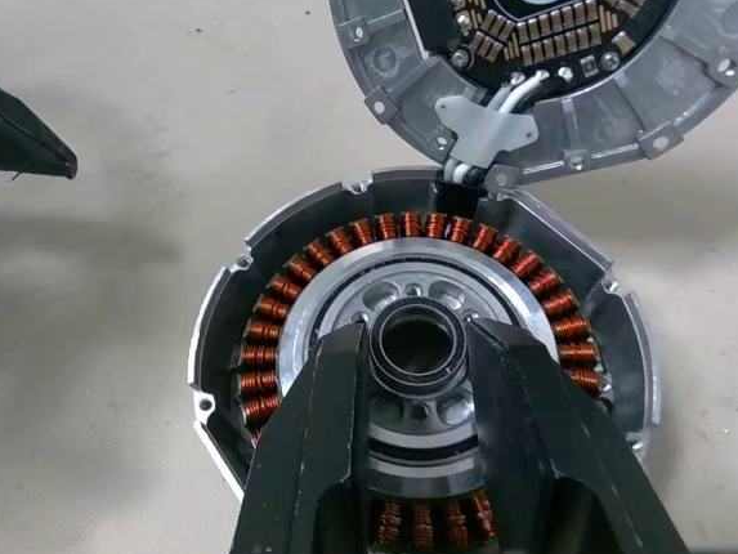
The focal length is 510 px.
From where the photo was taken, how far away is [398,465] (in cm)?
9.4

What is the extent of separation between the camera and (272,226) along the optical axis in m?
0.123

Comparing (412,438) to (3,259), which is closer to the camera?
(412,438)

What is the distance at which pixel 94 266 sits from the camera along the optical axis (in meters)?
0.157

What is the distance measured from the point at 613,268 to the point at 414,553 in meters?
0.099

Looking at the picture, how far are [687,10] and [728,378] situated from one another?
8.7cm

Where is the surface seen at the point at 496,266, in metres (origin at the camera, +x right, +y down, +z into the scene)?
(0.029, -0.002, 0.115)

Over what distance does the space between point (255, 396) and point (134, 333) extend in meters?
0.055

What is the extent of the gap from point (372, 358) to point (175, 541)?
6.6 centimetres

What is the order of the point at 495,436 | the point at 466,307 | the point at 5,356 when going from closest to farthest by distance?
the point at 495,436
the point at 466,307
the point at 5,356

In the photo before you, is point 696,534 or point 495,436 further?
point 696,534

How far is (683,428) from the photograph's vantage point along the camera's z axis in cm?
12.2

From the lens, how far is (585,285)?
0.386ft

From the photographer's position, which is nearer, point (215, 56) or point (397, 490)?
point (397, 490)

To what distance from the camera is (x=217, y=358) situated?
0.366 ft

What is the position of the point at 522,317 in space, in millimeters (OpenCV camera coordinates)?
(33, 9, 110)

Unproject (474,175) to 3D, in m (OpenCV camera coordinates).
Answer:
(0.026, -0.025, 0.124)

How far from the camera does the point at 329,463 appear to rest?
2.42 inches

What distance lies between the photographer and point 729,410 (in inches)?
4.84

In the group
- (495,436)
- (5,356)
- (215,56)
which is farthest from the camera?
(215,56)

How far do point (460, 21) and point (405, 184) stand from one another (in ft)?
0.129

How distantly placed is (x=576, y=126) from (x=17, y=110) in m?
0.133

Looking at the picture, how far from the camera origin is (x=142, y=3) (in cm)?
23.0
